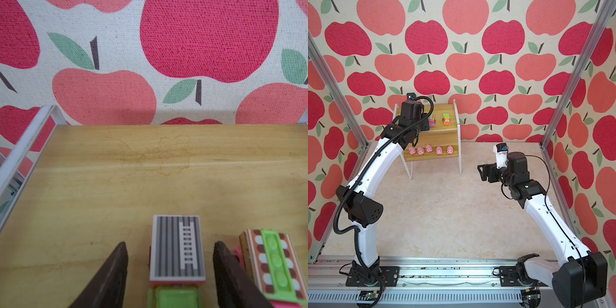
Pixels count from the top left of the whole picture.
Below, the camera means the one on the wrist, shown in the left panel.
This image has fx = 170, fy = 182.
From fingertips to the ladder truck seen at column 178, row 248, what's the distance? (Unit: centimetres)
1.1 cm.
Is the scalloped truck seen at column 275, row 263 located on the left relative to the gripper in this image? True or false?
False.
